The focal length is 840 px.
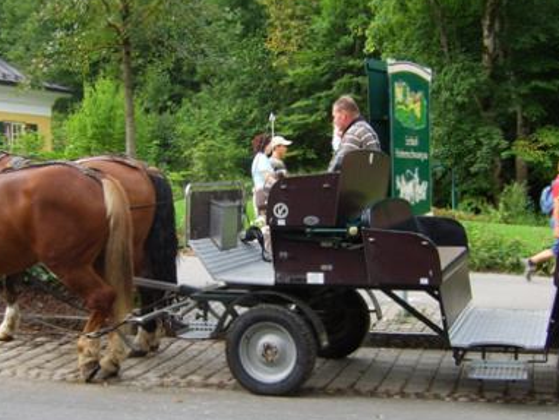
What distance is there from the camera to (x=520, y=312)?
7.47 metres

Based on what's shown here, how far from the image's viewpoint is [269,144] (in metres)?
10.4

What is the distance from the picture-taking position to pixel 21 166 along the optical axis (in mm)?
7210

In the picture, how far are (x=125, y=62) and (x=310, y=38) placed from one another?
19004mm

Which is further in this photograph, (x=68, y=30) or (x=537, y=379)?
(x=68, y=30)

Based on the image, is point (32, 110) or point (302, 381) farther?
point (32, 110)

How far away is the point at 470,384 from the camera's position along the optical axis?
6856 millimetres

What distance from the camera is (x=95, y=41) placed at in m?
13.5

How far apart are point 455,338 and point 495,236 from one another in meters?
7.60

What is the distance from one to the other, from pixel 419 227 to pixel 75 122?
19.5m

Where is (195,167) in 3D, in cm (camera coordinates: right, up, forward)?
(-307, 154, 3052)

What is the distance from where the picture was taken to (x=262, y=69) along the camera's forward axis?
109ft

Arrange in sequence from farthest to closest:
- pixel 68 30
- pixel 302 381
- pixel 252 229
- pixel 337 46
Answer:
pixel 337 46 > pixel 68 30 > pixel 252 229 > pixel 302 381

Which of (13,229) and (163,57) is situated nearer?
(13,229)

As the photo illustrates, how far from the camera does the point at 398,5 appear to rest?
81.2 ft

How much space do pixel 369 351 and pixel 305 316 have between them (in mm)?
1985

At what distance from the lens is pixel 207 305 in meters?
6.93

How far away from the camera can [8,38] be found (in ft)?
146

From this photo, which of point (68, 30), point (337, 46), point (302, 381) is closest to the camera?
point (302, 381)

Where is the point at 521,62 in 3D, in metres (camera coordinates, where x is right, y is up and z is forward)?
(7.53, 4.60, 26.27)

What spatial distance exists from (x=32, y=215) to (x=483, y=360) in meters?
3.72

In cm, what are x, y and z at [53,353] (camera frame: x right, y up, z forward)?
(-216, -137, 798)

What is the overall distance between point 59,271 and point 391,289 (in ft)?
8.73
